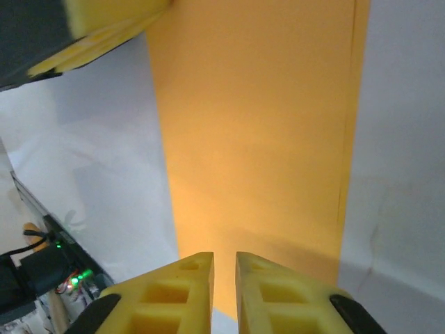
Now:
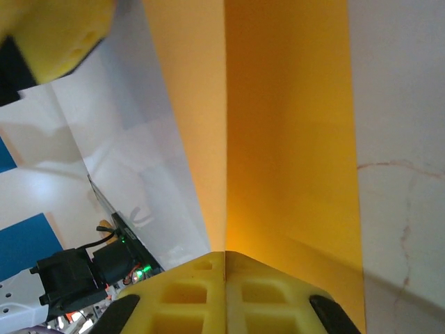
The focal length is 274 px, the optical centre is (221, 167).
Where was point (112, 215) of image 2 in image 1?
[44, 217]
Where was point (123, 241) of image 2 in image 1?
[58, 245]
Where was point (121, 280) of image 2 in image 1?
[52, 290]
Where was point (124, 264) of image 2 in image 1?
[59, 272]
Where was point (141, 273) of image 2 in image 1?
[77, 280]
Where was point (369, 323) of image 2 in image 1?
hidden
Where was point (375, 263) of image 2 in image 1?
[347, 256]
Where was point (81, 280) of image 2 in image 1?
[7, 291]
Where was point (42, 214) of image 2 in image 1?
out of view
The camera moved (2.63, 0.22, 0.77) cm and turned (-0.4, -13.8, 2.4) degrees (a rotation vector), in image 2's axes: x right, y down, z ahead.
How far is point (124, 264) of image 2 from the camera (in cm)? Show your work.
Match in image 1: (59, 272)
Lens distortion: small
Without the rotation = (59, 272) rotated by (0.4, 13.8, -2.4) degrees = (142, 264)
Disparity in x = 142 - 124 = 18 px
Pixels from centre = 142 - 221 = -79 px
Depth = (focal length * move right - pixels from centre * move ahead) / disparity = (274 * 2.63 - (-79) * 0.77) / 18 = (720.62 - (-60.83)) / 18 = 781.45 / 18 = 43.4 cm
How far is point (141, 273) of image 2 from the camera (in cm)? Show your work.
Match in image 1: (77, 280)
Lens distortion: small
Without the rotation = (77, 280) rotated by (0.4, 13.8, -2.4) degrees = (158, 272)
Disparity in x = 158 - 141 = 17 px
Pixels from centre = 158 - 221 = -63 px
Depth = (focal length * move right - pixels from centre * move ahead) / disparity = (274 * 2.63 - (-63) * 0.77) / 17 = (720.62 - (-48.51)) / 17 = 769.13 / 17 = 45.2 cm
